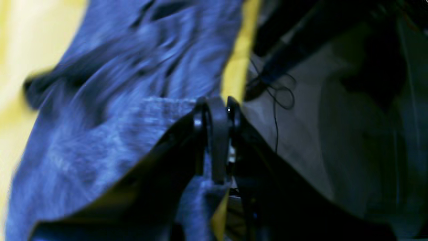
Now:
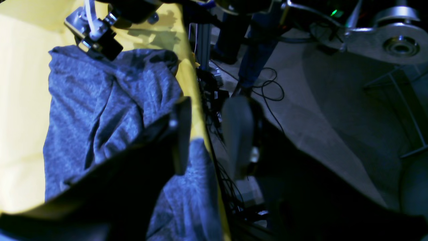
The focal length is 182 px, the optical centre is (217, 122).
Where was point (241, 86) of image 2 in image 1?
[260, 79]
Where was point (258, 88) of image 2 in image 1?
[273, 90]
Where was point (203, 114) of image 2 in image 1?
[248, 54]
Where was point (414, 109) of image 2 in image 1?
[396, 173]
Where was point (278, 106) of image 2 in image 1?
[282, 114]
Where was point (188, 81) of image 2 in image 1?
[247, 17]
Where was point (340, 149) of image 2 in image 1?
[319, 177]
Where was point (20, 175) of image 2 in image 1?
[46, 16]
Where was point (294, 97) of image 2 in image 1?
[301, 113]
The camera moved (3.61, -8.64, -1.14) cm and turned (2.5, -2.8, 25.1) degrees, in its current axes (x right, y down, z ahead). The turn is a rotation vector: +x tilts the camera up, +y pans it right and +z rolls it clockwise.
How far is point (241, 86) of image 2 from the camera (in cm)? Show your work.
Same point in image 1: (260, 79)
Lens distortion: small
Corrected for the turn = (260, 79) rotated by (-2.5, 2.8, -25.1) degrees = (248, 71)
Parallax in y = 71 − 86 = -15 px
Pixels from centre = 71 − 122 = -51 px
Depth = (focal length × move down − pixels from centre × move ahead) / parallax = (182 × (-8.64) − (-51) × (-1.14)) / (-15) = (-1572.48 − 58.14) / (-15) = -1630.62 / (-15) = 108.7 cm
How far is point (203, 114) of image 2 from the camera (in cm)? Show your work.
Same point in image 1: (248, 54)
Lens distortion: small
Corrected for the turn = (248, 54) rotated by (-2.5, 2.8, -25.1) degrees = (226, 54)
Parallax in y = 54 − 114 = -60 px
Pixels from centre = 54 − 122 = -68 px
Depth = (focal length × move down − pixels from centre × move ahead) / parallax = (182 × (-8.64) − (-68) × (-1.14)) / (-60) = (-1572.48 − 77.52) / (-60) = -1650 / (-60) = 27.5 cm
